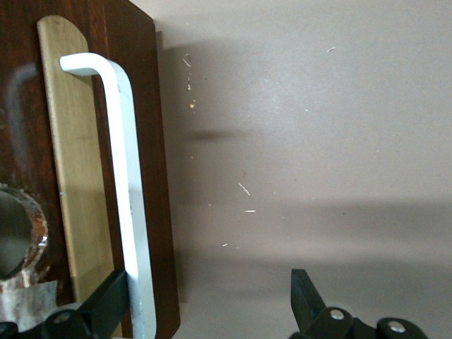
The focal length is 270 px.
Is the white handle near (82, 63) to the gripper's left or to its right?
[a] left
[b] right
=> [a]
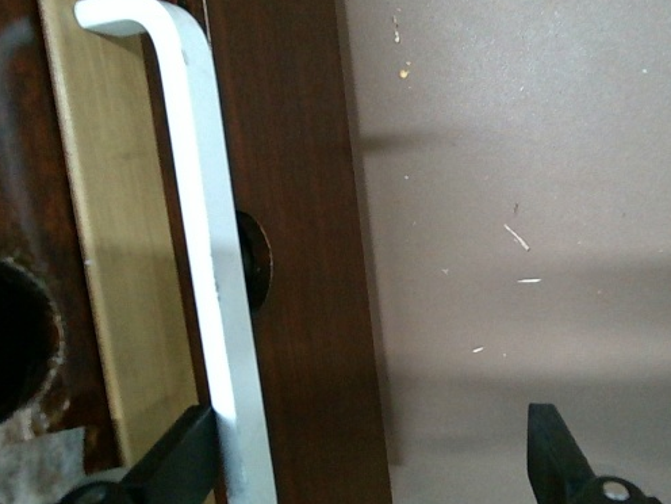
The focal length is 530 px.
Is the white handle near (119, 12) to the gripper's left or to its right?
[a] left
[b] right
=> [a]
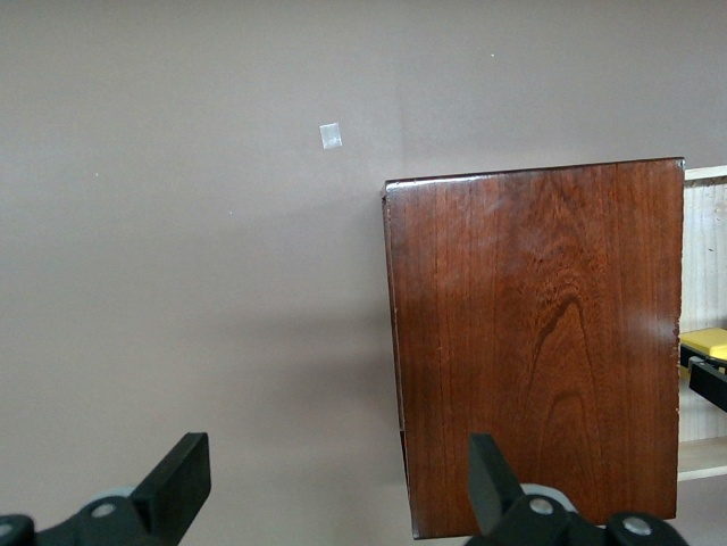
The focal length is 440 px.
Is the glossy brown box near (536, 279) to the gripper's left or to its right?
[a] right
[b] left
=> [a]
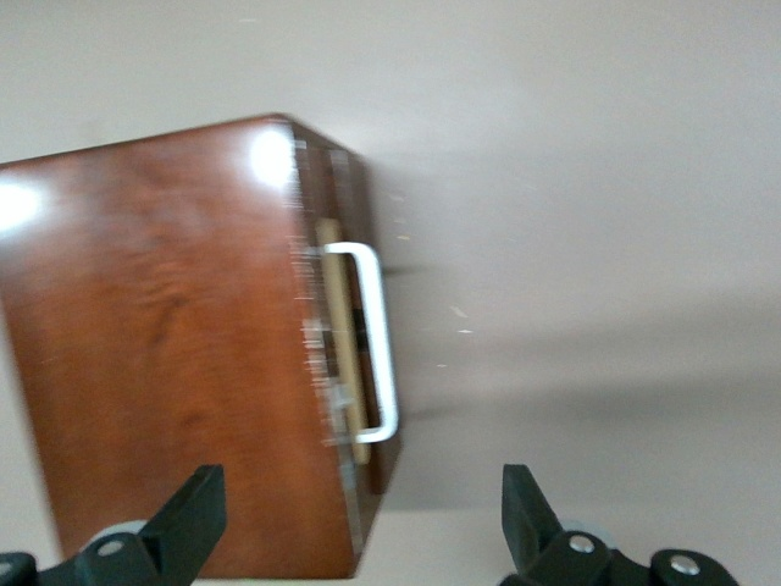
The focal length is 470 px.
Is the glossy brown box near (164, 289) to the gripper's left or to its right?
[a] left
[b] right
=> [a]
